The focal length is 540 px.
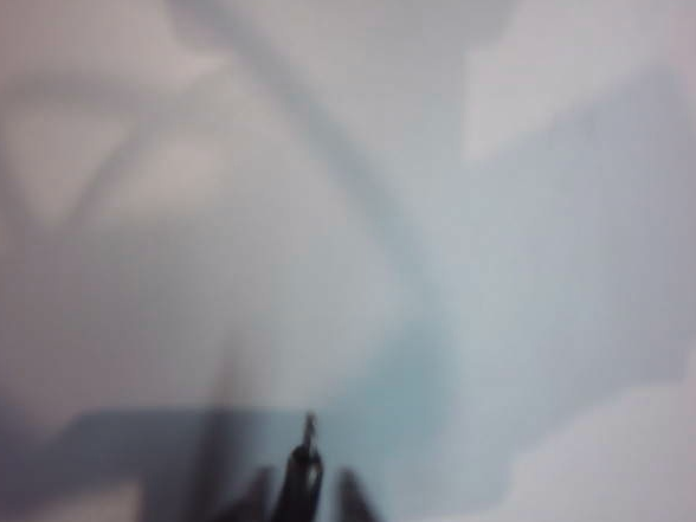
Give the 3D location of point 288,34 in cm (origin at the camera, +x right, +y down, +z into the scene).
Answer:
(-1.4, -5.4, 13.0)

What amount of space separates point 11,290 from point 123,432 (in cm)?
4.0

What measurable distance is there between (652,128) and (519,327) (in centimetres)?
6.6

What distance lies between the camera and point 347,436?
13.3cm

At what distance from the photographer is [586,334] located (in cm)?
14.4

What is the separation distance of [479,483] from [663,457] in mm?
54

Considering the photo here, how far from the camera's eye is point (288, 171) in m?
0.130

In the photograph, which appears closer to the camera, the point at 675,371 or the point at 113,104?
the point at 113,104

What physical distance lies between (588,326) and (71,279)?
0.129 metres

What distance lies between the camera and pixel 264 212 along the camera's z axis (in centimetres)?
12.9

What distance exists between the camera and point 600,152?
0.474 ft

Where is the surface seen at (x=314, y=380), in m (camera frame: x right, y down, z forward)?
(-0.008, 0.029, 0.132)

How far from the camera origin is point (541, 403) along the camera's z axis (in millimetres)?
142

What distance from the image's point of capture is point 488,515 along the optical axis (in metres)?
0.140

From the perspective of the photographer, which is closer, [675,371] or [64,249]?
[64,249]

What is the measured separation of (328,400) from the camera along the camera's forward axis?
133 mm
